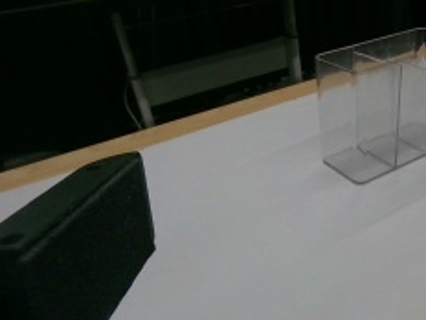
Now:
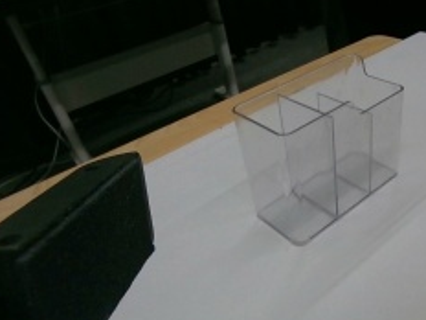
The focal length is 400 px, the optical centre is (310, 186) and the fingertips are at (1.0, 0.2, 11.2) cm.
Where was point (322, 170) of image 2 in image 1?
[385, 133]
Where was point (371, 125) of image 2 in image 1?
out of view
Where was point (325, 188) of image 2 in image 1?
[387, 146]
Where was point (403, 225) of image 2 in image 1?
out of view
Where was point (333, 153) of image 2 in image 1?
[397, 120]
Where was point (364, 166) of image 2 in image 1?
[424, 133]
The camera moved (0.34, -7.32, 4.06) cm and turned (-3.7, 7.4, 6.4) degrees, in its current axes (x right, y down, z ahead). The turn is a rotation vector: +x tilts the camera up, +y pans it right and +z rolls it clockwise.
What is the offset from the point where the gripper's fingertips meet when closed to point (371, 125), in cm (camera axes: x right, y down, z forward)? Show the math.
Same point in image 1: out of view, so can't triangulate
Depth by eye ≈ 31.3 cm
Right of the camera = (x - centre x) × depth / focal length = (371 - 310) × 31.3 / 400 = 4.8 cm
Down from the camera = (y - centre y) × depth / focal length = (125 - 186) × 31.3 / 400 = -4.8 cm
Offset = (right, down, depth) - fingertips = (4.8, -4.8, 31.3) - (1.0, 0.2, 11.2) = (3.8, -5.0, 20.1) cm
Would closing now pinch that exact spot? no
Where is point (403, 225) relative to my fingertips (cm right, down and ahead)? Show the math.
Same point in image 1: out of view, so can't triangulate
Depth by eye ≈ 32.6 cm
Right of the camera = (x - centre x) × depth / focal length = (403 - 310) × 32.6 / 400 = 7.6 cm
Down from the camera = (y - centre y) × depth / focal length = (225 - 186) × 32.6 / 400 = 3.2 cm
Offset = (right, down, depth) - fingertips = (7.6, 3.2, 32.6) - (1.0, 0.2, 11.2) = (6.6, 3.0, 21.4) cm
Would closing now pinch that exact spot? no
